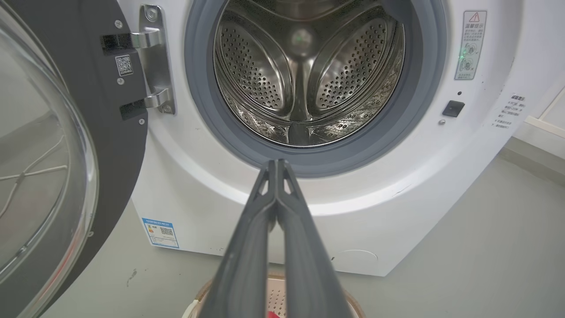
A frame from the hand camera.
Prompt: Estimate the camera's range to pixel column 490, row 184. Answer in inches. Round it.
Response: 38 inches

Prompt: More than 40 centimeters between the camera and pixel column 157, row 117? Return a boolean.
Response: false

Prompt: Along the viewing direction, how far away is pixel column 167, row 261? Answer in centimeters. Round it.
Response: 54 centimeters

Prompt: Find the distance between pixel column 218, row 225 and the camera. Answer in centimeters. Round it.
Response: 46 centimeters

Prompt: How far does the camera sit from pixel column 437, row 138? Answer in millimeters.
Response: 327 millimeters

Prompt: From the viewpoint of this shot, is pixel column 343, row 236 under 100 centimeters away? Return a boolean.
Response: true

